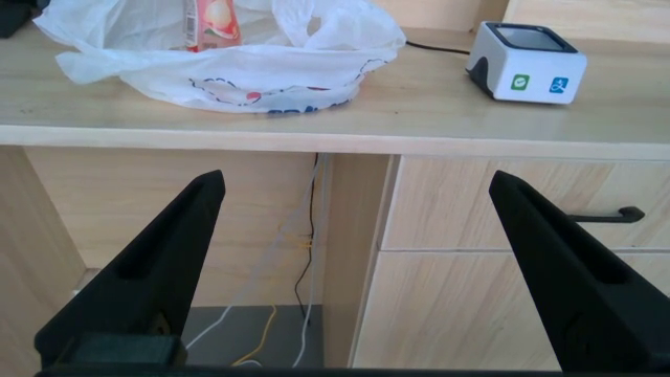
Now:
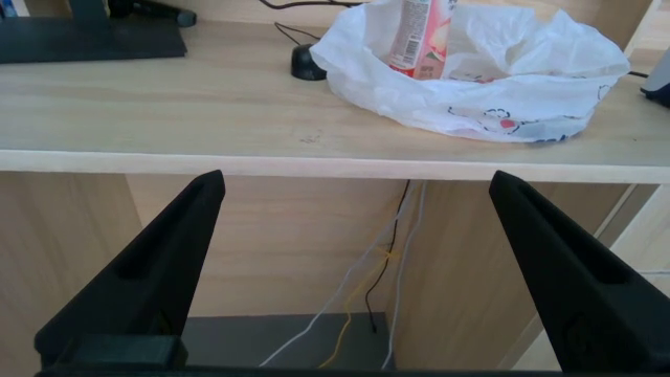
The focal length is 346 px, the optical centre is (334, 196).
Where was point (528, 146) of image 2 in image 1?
[268, 116]
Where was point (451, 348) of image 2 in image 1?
[335, 336]
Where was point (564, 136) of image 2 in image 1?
[311, 108]
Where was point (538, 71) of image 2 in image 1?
[330, 47]
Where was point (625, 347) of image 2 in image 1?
on the gripper
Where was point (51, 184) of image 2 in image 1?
out of view
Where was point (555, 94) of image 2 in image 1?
[300, 65]
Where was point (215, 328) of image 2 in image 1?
hidden
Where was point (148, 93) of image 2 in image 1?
out of view
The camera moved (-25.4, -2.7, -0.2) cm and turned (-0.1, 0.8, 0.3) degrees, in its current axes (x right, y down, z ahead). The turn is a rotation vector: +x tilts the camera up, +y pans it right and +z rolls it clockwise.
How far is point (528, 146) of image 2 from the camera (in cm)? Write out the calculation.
Same point in image 1: (268, 116)
Lens distortion: small
With the camera's turn undone = (268, 116) rotated by (0.1, -0.8, -0.3) degrees = (263, 116)
Parallax in x = 263 − 528 = -265 px
Pixels from centre = 263 − 334 = -71 px
Depth = (focal length × move right − pixels from centre × move ahead) / parallax = (346 × (-25.4) − (-71) × (-0.2)) / (-265) = (-8788.4 − 14.2) / (-265) = -8802.6 / (-265) = 33.2 cm
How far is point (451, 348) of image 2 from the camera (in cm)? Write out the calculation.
Same point in image 1: (335, 336)
Lens distortion: small
With the camera's turn undone = (335, 336) rotated by (0.1, -0.8, -0.3) degrees = (331, 335)
Parallax in x = 331 − 451 = -120 px
Pixels from centre = 331 − 334 = -3 px
Depth = (focal length × move right − pixels from centre × move ahead) / parallax = (346 × (-25.4) − (-3) × (-0.2)) / (-120) = (-8788.4 − 0.6) / (-120) = -8789 / (-120) = 73.2 cm
